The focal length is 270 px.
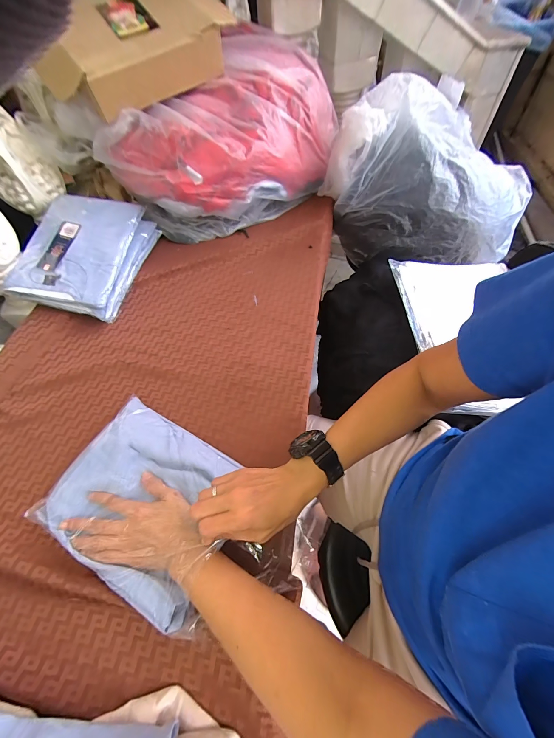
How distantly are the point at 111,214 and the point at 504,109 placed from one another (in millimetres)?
2424

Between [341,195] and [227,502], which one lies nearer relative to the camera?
[227,502]

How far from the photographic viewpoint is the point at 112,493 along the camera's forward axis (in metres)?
0.396

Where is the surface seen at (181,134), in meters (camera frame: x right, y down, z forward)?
(-0.183, -0.449, 0.526)

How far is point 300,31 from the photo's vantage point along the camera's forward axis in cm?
71.4

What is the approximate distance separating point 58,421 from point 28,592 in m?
0.243

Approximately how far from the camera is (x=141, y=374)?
523 millimetres

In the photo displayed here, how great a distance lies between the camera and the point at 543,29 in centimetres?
138.0

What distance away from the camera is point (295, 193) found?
691mm

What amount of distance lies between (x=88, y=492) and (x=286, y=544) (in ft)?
0.959

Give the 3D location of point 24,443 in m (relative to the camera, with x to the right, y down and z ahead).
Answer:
(-0.428, 0.126, 0.465)

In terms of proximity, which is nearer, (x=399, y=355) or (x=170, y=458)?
(x=170, y=458)

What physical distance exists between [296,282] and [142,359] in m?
0.368

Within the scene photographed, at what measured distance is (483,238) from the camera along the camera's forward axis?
2.145 feet

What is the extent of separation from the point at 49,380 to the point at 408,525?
657 millimetres

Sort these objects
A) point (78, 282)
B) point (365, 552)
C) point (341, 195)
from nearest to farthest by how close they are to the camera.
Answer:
1. point (365, 552)
2. point (78, 282)
3. point (341, 195)

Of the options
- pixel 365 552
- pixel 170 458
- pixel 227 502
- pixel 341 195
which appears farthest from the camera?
pixel 341 195

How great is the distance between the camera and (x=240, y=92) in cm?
56.6

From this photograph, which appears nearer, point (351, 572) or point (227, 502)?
point (227, 502)

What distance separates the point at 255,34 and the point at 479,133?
75.4 centimetres

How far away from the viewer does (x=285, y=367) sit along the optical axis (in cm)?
51.9

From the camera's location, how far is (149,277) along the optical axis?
648 mm

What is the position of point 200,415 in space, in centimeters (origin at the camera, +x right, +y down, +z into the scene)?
(-13.4, 8.2, 48.3)
